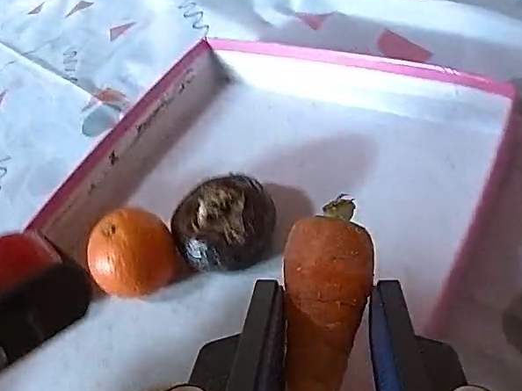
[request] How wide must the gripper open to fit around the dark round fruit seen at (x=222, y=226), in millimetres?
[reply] 45 millimetres or so.
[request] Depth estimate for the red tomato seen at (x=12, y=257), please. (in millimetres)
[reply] Around 137 millimetres.
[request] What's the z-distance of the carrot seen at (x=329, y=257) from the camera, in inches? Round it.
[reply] It's roughly 5 inches from the lens.
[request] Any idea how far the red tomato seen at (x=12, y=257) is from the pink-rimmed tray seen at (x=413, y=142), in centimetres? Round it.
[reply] Around 18 centimetres.
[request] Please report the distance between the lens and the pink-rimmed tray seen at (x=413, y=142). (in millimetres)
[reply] Roughly 256 millimetres from the viewpoint.
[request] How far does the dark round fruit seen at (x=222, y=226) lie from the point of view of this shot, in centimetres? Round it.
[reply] The camera is 22 centimetres from the dark round fruit seen at (x=222, y=226).
